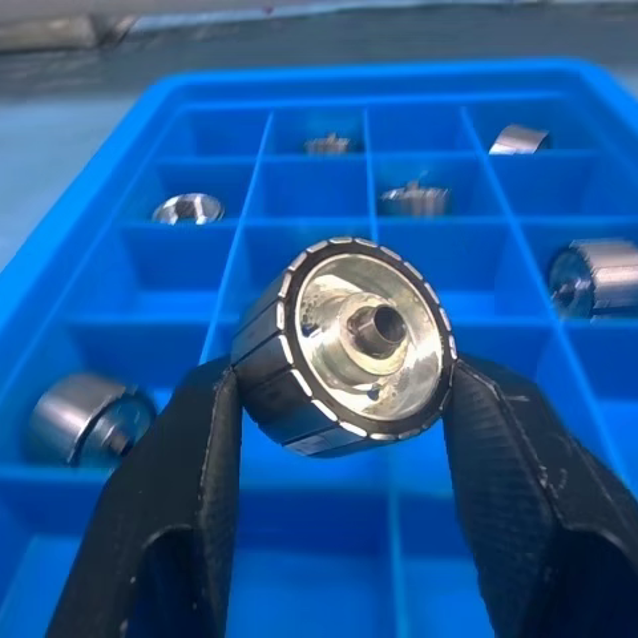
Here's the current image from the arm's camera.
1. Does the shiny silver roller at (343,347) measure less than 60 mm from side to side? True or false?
True.
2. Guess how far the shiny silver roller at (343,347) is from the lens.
Maybe 3.6 in.
